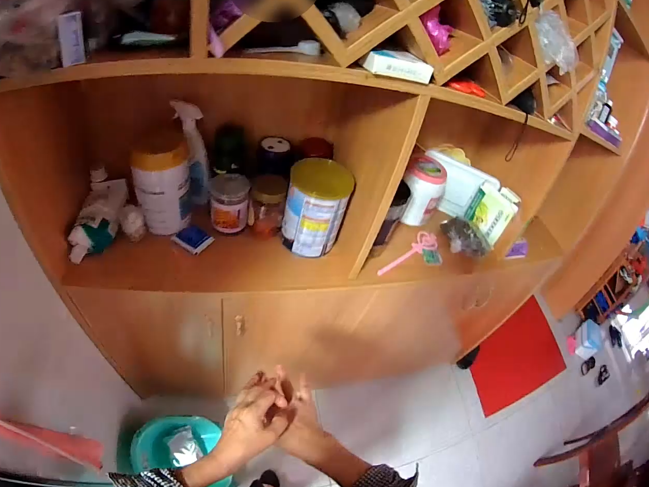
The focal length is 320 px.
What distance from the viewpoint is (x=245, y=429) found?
0.360m

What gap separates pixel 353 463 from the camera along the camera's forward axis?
0.380m

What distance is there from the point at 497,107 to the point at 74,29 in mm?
643

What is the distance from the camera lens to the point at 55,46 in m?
0.213

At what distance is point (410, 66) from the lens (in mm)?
363

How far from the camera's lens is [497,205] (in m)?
0.802

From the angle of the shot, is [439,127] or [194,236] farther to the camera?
[439,127]

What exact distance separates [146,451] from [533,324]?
3055 millimetres

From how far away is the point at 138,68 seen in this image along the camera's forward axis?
0.278m

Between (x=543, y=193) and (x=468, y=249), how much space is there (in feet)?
0.927

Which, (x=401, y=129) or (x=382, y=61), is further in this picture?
(x=401, y=129)

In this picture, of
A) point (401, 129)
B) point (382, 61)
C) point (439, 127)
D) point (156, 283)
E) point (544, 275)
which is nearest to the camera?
point (382, 61)

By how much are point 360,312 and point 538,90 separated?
0.667m

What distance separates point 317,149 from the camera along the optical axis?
2.468 ft

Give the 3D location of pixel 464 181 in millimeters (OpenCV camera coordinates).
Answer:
(429, -169, 879)

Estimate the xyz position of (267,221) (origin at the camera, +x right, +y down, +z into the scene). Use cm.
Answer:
(-12.7, -5.0, 70.1)

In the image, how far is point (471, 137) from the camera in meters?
0.838

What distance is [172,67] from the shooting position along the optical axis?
28.9 centimetres

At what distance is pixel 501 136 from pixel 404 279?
48.7 cm

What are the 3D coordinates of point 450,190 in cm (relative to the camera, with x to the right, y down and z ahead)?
(38.7, -14.7, 90.3)

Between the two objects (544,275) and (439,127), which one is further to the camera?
(544,275)

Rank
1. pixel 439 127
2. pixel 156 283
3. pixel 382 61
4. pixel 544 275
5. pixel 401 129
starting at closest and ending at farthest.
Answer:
pixel 382 61
pixel 401 129
pixel 156 283
pixel 439 127
pixel 544 275

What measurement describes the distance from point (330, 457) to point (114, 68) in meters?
0.583
